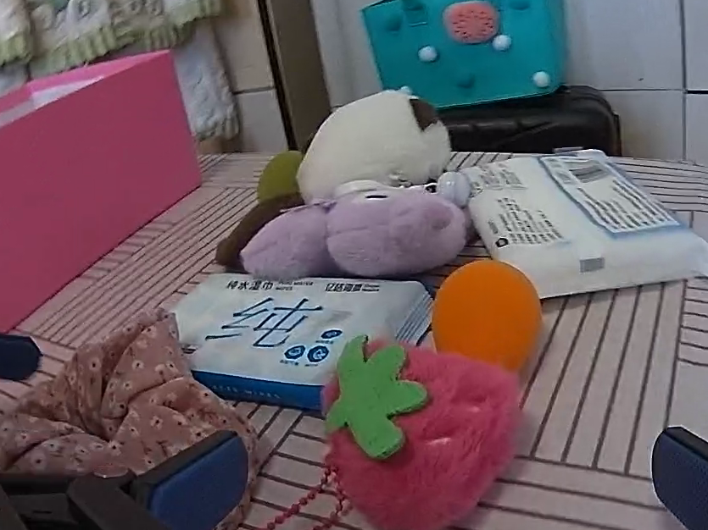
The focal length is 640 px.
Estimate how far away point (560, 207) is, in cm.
30.5
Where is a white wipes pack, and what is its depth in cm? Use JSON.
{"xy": [585, 223], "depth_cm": 28.3}
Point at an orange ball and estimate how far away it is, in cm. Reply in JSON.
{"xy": [487, 317], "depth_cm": 21.7}
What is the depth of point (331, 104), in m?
1.26
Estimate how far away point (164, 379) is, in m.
0.20
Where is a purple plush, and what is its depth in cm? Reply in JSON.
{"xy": [362, 234], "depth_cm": 26.2}
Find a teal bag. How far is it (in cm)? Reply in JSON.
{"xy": [464, 30], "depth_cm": 92.7}
